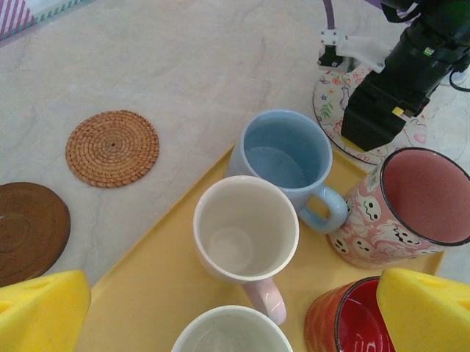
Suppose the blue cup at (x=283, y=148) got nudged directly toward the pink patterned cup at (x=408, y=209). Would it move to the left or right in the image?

right

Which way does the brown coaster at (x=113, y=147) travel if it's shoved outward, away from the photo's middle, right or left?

left

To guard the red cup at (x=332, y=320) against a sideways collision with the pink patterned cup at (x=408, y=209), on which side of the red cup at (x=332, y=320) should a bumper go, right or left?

right

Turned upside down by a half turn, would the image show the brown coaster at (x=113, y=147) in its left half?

no

